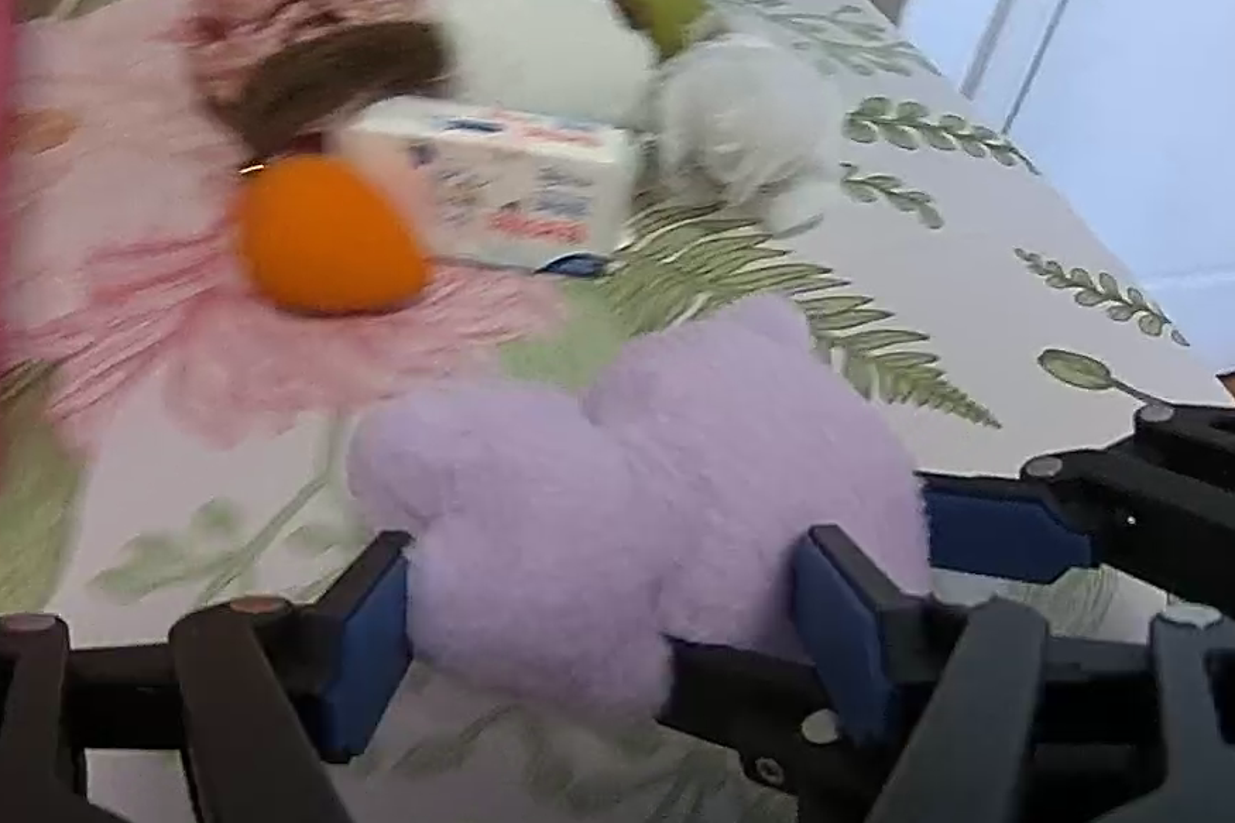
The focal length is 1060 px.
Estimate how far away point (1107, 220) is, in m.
0.958
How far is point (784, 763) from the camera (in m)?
0.130
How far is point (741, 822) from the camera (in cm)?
20.0
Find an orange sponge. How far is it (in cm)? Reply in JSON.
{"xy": [328, 244], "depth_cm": 26.4}
